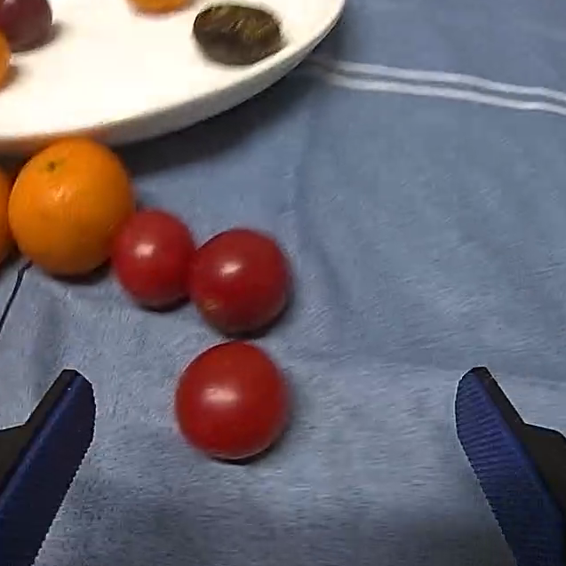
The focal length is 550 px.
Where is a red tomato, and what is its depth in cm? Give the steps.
Pixel: (231, 397)
Opposite edges: (175, 401), (288, 401)
Apparent span = 288 - 175 = 113 px
Physical span ≈ 2.9 cm
Distance from the camera = focal length × physical span / apparent span = 550 × 2.9 / 113 = 14.1 cm
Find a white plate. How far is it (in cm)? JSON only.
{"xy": [123, 76], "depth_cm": 25.2}
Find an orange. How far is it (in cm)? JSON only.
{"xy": [74, 197], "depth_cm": 16.4}
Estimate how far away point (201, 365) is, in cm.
13.6
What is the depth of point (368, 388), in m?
0.152
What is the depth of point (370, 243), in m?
0.189
